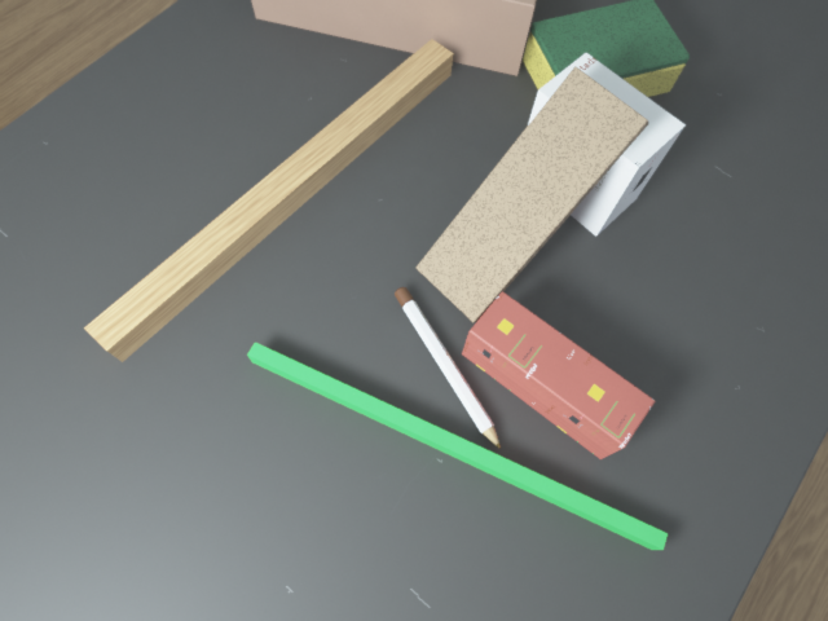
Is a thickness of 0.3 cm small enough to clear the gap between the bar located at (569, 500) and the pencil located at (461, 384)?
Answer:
yes
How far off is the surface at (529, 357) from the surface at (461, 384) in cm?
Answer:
4.5 cm
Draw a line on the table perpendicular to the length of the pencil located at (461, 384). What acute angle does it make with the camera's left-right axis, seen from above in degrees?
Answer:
34°
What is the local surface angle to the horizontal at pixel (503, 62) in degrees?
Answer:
90°
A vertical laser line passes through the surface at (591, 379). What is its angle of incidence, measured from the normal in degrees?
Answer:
0°
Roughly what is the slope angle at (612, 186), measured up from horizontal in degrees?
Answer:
90°
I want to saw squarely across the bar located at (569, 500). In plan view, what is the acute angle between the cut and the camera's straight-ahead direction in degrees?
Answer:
25°
